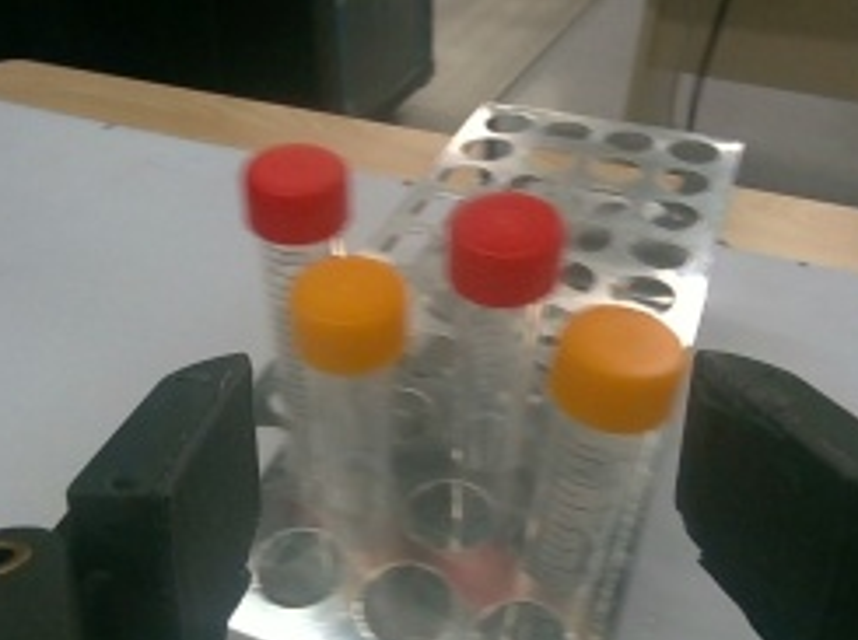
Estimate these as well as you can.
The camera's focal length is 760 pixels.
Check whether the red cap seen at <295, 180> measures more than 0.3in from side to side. yes
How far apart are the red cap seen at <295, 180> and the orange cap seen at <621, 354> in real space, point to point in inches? 2.8
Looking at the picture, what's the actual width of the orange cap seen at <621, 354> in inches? 0.7
